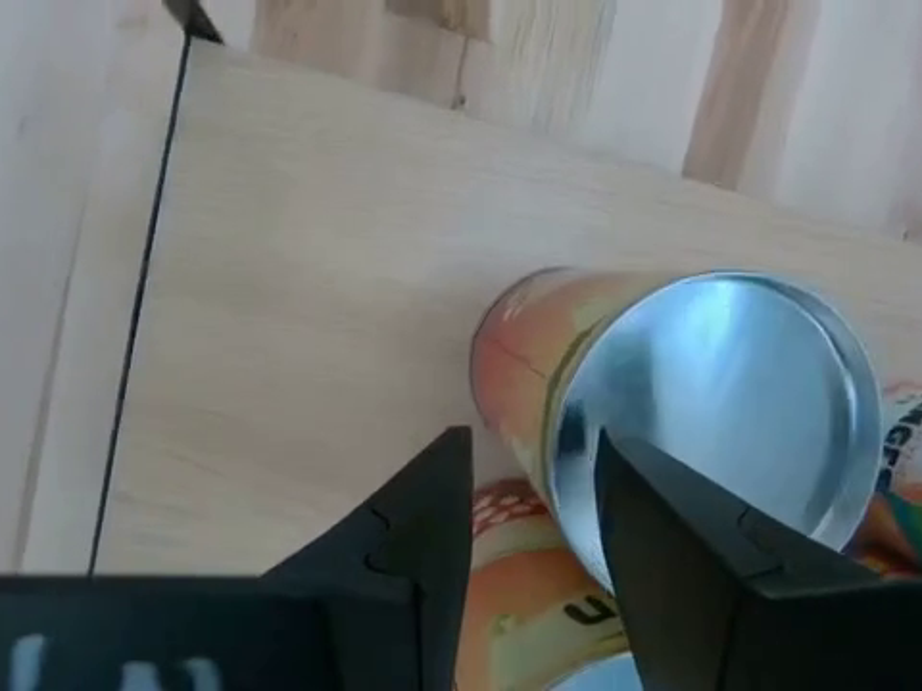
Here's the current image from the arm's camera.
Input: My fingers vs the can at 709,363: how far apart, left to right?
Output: 1.3 inches right
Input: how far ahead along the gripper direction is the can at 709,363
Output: ~0.5 inches
